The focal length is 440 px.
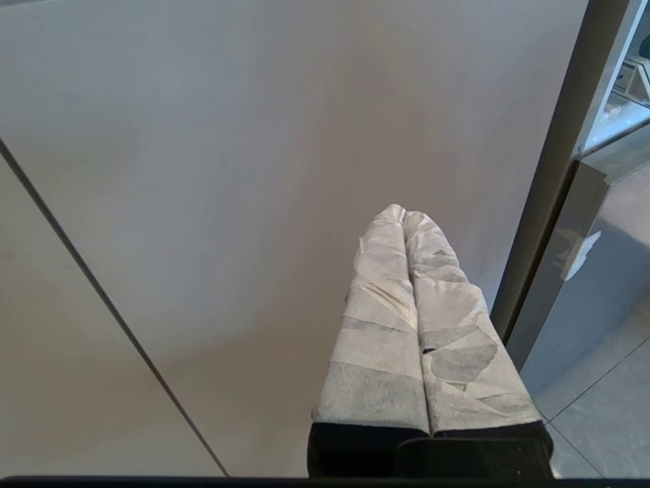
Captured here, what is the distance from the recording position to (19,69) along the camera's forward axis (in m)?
0.239

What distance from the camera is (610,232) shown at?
659mm

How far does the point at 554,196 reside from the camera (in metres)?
0.640

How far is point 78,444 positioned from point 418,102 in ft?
1.472

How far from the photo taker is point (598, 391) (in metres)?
1.136

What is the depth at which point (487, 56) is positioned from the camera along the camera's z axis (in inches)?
16.31

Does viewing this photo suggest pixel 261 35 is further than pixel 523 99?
No

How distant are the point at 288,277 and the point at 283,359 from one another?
0.429 ft

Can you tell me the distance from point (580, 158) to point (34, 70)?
634 mm

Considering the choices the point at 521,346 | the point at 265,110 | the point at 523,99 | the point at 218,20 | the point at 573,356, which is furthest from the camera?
the point at 573,356

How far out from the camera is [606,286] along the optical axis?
84.8 cm

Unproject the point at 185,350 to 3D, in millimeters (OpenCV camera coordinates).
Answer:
(-132, 102, 430)

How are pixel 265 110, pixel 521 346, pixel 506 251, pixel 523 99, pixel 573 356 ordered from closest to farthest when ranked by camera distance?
pixel 265 110 → pixel 523 99 → pixel 506 251 → pixel 521 346 → pixel 573 356

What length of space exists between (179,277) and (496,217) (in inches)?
17.22

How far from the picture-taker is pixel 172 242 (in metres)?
0.350

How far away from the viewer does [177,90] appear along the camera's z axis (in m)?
0.287

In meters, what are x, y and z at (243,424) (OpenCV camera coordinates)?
(-0.102, 0.229, 0.565)

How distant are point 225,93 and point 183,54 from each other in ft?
0.120

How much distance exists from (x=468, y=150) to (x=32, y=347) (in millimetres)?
436

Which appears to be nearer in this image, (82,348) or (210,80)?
(210,80)

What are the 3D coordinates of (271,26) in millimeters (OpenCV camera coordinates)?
(-35, -143, 296)

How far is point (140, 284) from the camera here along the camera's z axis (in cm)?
35.7
